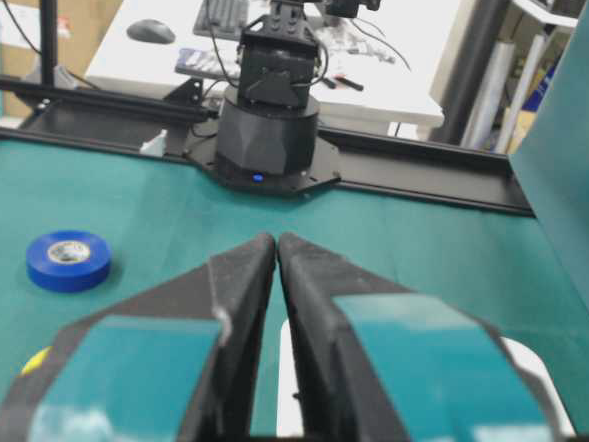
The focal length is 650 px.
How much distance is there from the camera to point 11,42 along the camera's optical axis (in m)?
2.314

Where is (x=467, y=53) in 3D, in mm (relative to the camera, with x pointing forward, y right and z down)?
(2674, 710, -688)

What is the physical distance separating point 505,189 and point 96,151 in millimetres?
571

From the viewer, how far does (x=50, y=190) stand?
72.4cm

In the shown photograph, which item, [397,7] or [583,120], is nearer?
[583,120]

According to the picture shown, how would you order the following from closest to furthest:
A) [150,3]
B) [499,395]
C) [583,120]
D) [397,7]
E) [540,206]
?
[499,395], [583,120], [540,206], [150,3], [397,7]

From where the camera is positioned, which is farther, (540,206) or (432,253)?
(540,206)

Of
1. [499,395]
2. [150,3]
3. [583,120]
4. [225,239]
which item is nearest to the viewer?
[499,395]

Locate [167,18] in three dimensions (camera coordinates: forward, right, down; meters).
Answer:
(1.564, -0.305, -0.486)

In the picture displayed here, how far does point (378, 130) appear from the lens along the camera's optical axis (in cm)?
148.1

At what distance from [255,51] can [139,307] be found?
2.286ft

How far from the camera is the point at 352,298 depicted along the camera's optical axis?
102 millimetres

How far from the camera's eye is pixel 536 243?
817mm

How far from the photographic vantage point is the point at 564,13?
8.024 ft

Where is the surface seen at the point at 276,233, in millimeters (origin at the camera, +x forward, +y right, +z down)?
(729, -20, 14)

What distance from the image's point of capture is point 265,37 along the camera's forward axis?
754mm

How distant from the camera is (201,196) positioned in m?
0.772

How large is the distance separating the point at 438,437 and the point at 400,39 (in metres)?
2.753

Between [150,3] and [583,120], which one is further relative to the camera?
[150,3]

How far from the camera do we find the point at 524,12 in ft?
9.079

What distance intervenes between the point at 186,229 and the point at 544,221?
1.530 feet

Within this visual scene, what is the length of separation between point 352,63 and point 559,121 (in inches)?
36.12

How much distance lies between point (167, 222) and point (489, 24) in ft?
7.399
